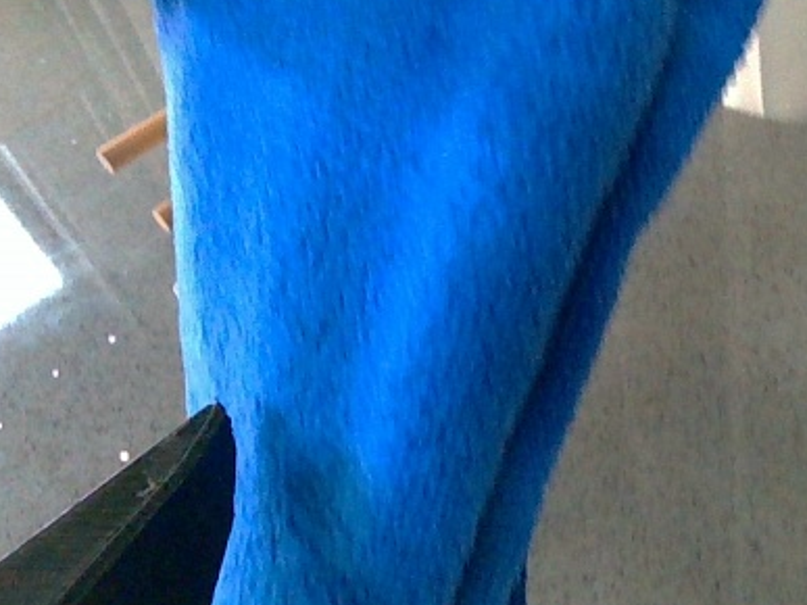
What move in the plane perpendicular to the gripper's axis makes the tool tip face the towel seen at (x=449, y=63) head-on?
left 1.3 cm, up 3.9 cm
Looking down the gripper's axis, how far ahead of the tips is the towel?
2.1 cm
